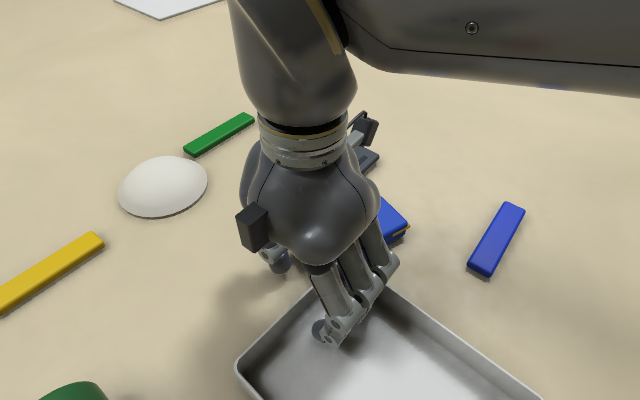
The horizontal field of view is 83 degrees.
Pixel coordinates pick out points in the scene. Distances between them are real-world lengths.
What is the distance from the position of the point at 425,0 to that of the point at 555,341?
1.275 ft

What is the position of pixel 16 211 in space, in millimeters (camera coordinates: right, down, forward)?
(-399, 15, 472)

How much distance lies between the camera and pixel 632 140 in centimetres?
61.0

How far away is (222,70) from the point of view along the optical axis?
29.47 inches

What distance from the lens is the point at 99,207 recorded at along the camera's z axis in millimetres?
480

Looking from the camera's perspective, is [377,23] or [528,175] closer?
[377,23]

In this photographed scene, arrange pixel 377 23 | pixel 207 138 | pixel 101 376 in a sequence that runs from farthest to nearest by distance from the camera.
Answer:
pixel 207 138 > pixel 101 376 > pixel 377 23

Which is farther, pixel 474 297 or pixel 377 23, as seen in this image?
pixel 474 297

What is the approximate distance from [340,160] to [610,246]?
41.8 cm

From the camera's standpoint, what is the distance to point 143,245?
0.439m

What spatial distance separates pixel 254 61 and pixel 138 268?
331 millimetres

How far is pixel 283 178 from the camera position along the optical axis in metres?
0.238

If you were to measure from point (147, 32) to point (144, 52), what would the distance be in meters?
0.112

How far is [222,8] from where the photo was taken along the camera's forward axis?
3.256 feet

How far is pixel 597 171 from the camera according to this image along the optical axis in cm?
55.3

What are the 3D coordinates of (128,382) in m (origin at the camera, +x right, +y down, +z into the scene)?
(-0.177, 0.169, 0.333)

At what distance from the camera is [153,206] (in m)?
0.464

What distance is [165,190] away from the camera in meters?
0.470

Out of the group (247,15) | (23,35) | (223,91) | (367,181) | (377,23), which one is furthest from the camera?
(23,35)

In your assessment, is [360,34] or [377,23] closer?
[377,23]

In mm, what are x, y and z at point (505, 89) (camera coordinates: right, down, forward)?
(371, -221, 720)

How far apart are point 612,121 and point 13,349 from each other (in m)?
0.925

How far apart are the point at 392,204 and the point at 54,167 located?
498 millimetres
